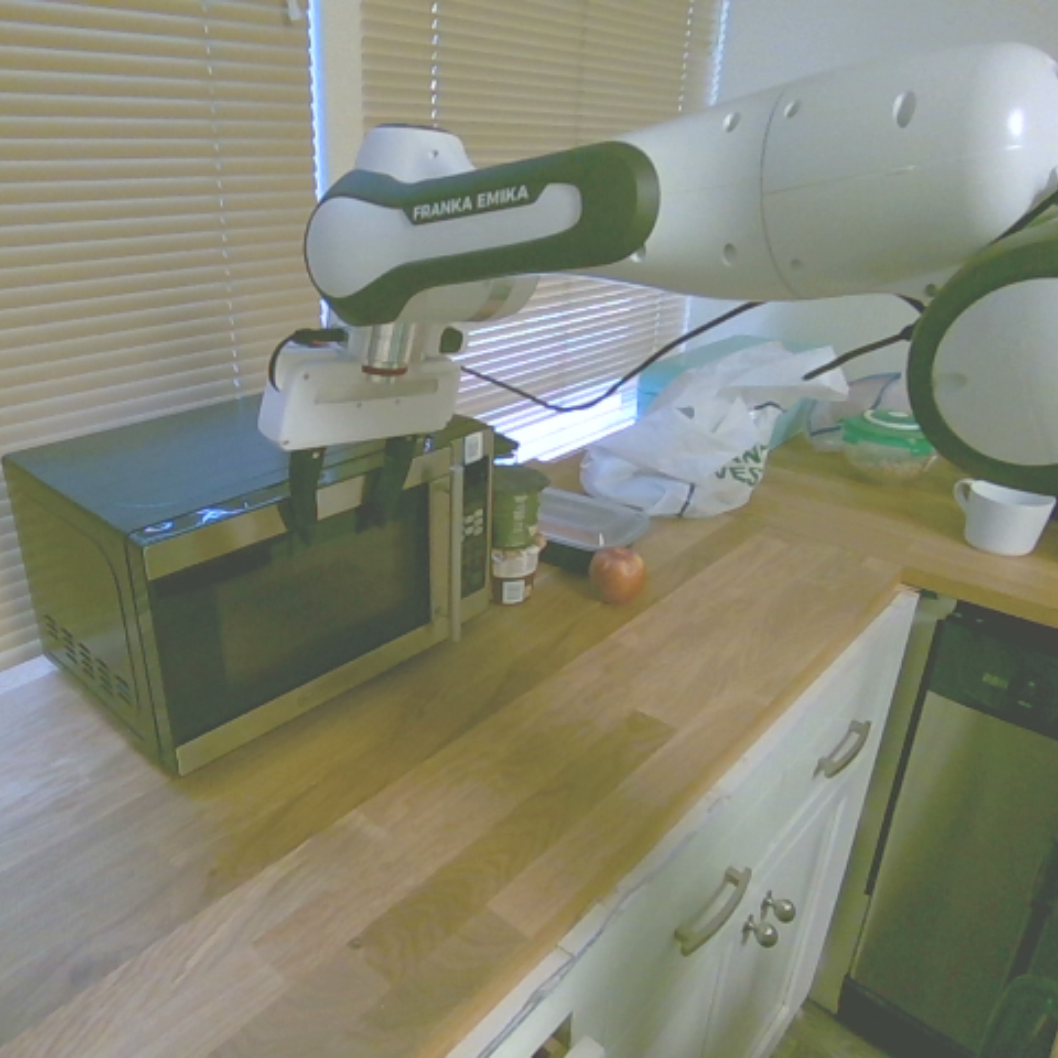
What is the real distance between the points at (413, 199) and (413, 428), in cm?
29.6
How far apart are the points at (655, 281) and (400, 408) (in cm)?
33.1
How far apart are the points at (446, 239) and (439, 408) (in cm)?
30.4
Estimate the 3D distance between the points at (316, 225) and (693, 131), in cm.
24.2
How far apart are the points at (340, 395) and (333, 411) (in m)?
0.01
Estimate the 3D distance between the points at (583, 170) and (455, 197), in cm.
8.1
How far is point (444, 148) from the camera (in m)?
0.65
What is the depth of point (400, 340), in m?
0.71
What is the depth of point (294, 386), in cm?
69.1
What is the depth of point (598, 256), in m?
0.47
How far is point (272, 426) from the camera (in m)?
0.70
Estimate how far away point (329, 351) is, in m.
0.72
